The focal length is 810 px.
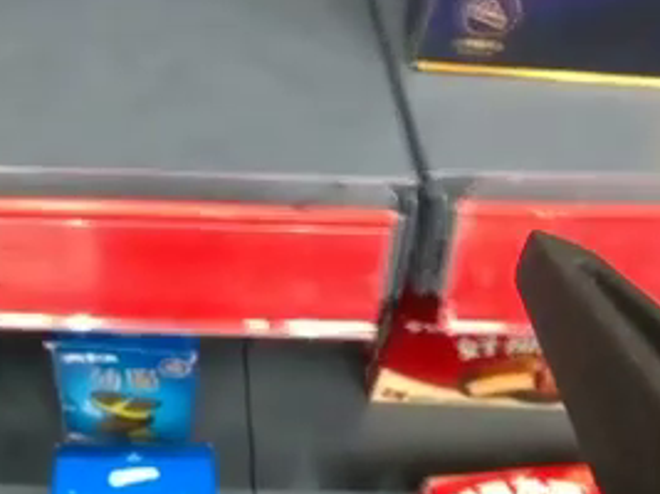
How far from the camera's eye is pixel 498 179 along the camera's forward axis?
253mm

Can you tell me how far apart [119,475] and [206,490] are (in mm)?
53

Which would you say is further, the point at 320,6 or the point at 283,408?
the point at 283,408

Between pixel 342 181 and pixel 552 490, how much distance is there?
0.370m

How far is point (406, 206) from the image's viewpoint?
24.9cm

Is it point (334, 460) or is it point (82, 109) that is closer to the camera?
point (82, 109)

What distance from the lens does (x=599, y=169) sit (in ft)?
0.858

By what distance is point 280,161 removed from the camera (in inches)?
9.66

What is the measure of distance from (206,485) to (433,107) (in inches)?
11.59

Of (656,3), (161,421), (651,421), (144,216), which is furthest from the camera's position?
(161,421)

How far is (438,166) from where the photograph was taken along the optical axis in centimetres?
25.3

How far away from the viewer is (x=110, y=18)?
0.917 feet

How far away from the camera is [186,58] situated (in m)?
0.271

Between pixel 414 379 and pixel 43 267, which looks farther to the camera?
pixel 414 379

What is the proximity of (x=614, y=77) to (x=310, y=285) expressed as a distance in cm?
12.6

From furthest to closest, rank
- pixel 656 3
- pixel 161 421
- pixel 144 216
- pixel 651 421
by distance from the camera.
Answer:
pixel 161 421 → pixel 656 3 → pixel 144 216 → pixel 651 421

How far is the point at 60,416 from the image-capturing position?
2.025 ft

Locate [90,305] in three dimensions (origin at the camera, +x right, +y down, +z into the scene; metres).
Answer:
(-0.072, 0.017, 0.235)

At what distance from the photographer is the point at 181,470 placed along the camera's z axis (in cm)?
47.6

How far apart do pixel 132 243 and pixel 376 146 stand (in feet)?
0.265

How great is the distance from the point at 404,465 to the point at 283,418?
102 millimetres

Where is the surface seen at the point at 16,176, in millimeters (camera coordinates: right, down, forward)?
(-91, -21, 224)

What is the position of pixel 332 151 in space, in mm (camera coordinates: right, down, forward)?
(0, -29, 252)
